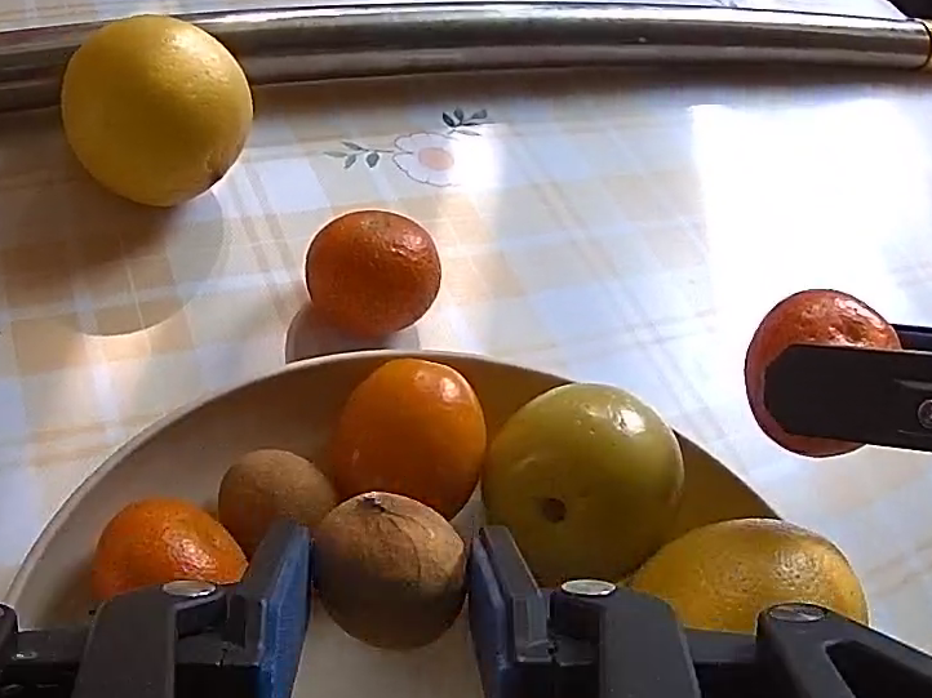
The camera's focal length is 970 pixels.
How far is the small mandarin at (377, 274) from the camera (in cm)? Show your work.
Physical span ≈ 3.8 cm
Edge pixels: (303, 274), (442, 274)
Span in the image = 442 − 303 = 139 px
Depth = focal length × physical span / span in the image = 970 × 3.8 / 139 = 26.5 cm
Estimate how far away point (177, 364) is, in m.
0.26
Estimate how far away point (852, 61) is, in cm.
45.4
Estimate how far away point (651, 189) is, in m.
0.35
